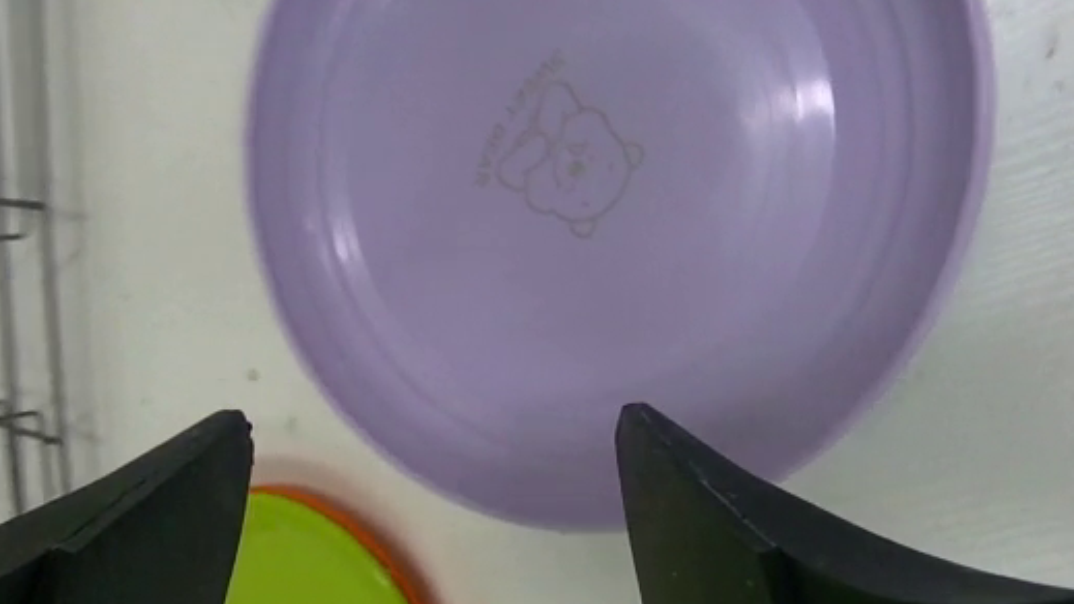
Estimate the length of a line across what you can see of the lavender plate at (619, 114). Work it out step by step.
Real size ≈ 20.4 cm
Opposite edges: (249, 172), (983, 172)
Size in the image = 983 - 249 = 734 px
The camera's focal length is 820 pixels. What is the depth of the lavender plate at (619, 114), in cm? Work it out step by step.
Depth = focal length * real size / size in the image = 820 * 20.4 / 734 = 22.8 cm
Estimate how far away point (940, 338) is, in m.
0.220
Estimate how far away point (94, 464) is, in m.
0.412
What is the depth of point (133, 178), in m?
0.369
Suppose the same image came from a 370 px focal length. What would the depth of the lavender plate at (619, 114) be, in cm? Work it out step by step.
Depth = focal length * real size / size in the image = 370 * 20.4 / 734 = 10.3 cm
